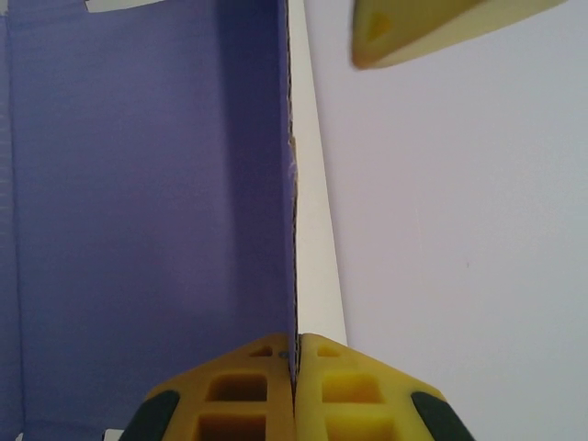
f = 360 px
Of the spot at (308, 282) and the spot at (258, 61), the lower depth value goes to the spot at (258, 61).
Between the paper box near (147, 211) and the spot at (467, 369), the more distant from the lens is the spot at (467, 369).
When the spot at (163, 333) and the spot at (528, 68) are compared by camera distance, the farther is the spot at (528, 68).
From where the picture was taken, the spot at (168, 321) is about 11 cm away.
